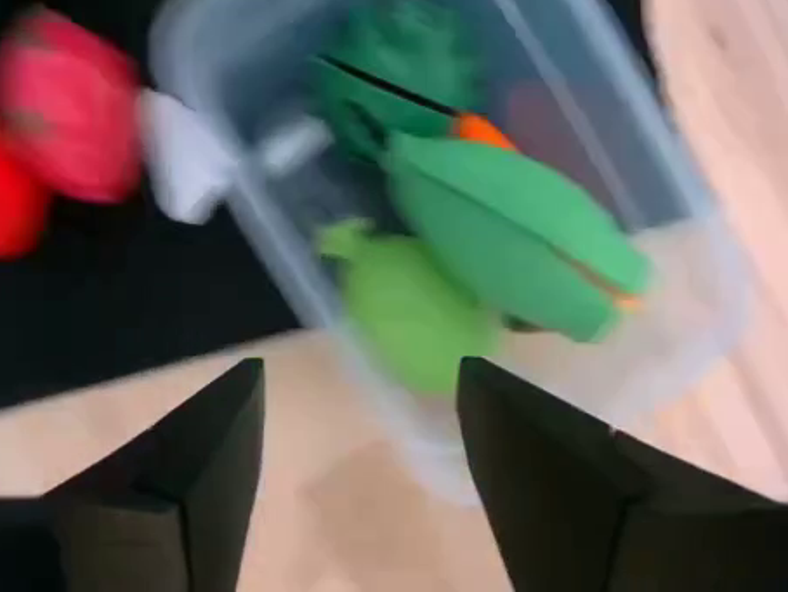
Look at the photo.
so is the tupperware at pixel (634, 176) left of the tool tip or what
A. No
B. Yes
A
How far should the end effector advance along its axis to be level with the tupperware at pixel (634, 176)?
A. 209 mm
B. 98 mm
B
